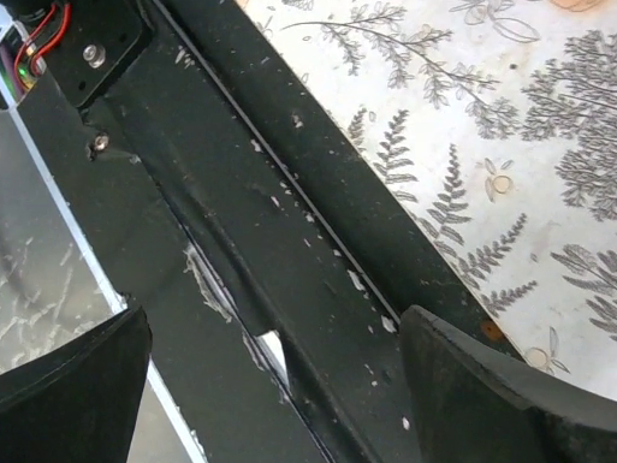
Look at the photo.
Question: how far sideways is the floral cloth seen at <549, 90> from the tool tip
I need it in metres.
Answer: 0.115 m right.

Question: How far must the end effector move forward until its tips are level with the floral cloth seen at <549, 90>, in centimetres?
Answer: 10.8 cm.

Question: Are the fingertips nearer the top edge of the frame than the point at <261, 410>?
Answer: Yes.

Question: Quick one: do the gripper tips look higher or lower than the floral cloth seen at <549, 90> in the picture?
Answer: Lower.

